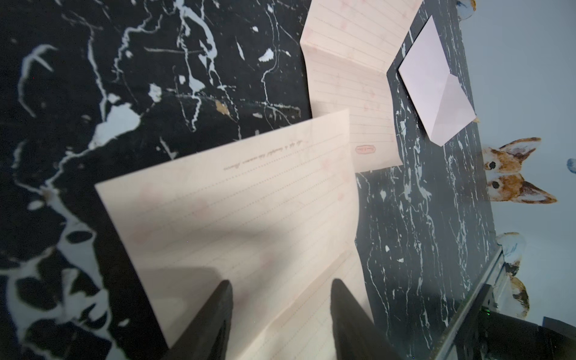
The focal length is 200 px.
| depth margin point (473, 132) over point (225, 96) | 37 centimetres |
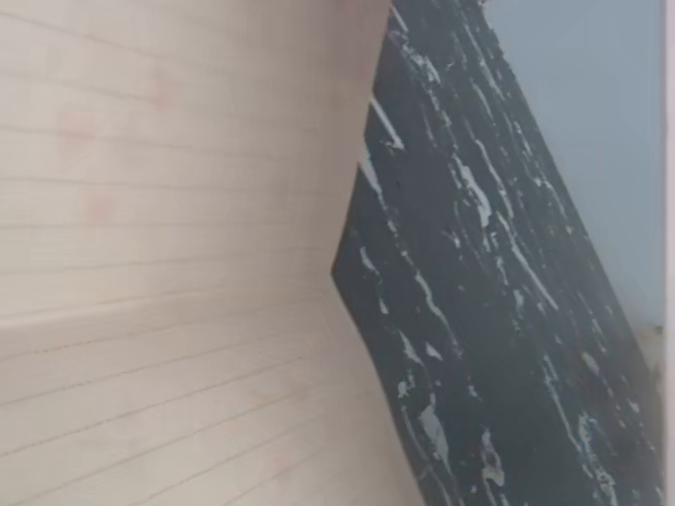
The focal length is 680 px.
| depth margin point (377, 121) over point (249, 498) | 16 centimetres |
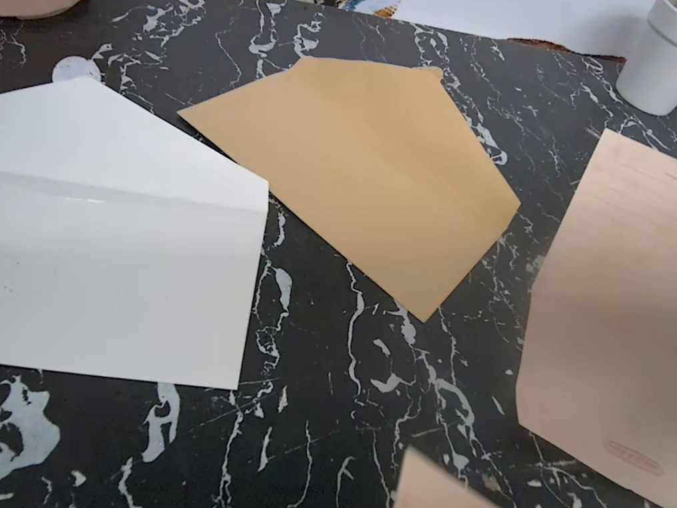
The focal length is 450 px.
| depth margin point (635, 26) over point (45, 152) | 28 centimetres |
